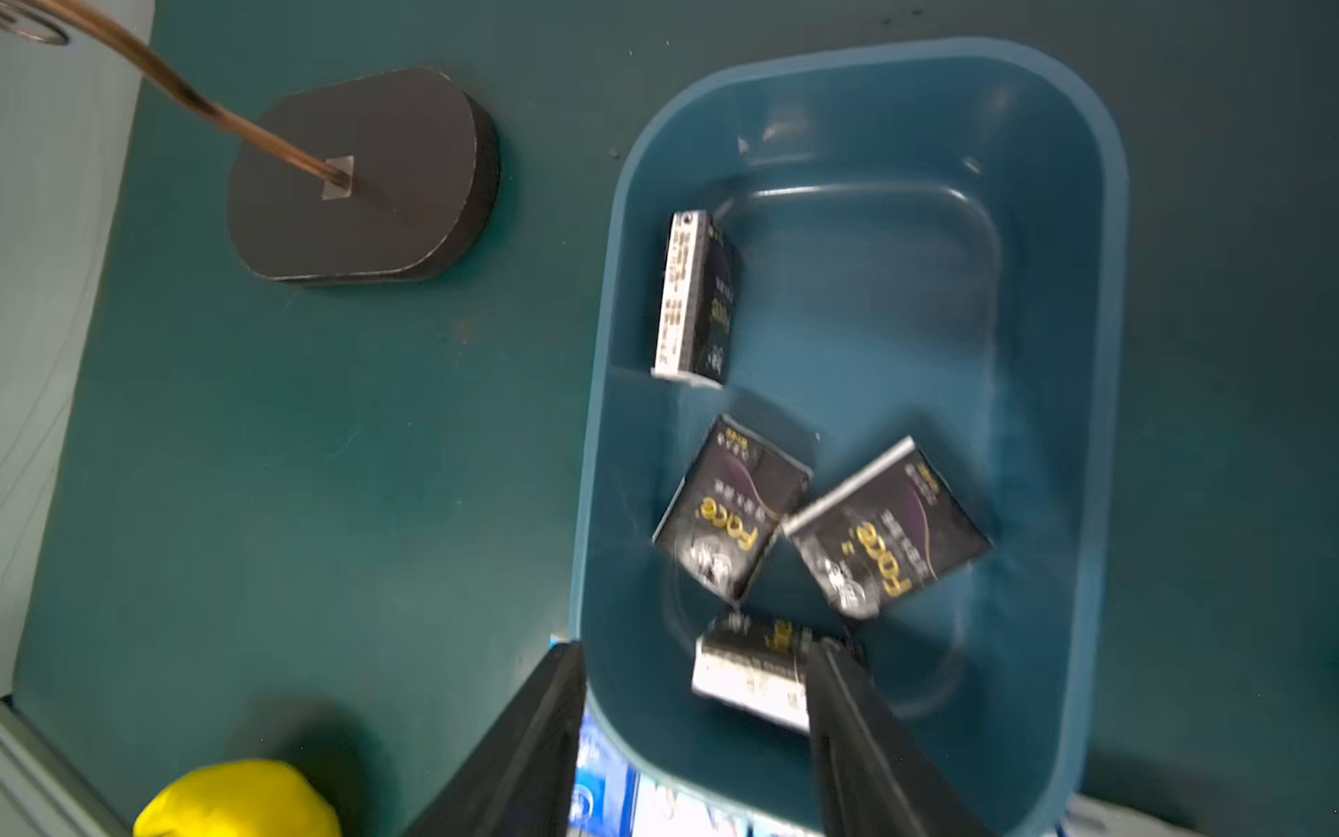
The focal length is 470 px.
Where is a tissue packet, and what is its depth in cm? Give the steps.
Pixel: (884, 528)
Edges: (818, 582), (950, 491)
Apparent size = sqrt((950 - 818)^2 + (582 - 491)^2) = 160 px
True size ≈ 6.1 cm
Distance from the camera = focal length * true size / apparent size = 470 * 6.1 / 160 = 17.9 cm
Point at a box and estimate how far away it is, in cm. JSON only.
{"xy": [1107, 305], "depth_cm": 13.6}
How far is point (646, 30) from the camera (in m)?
0.271
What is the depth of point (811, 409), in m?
0.219
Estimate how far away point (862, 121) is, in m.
0.190
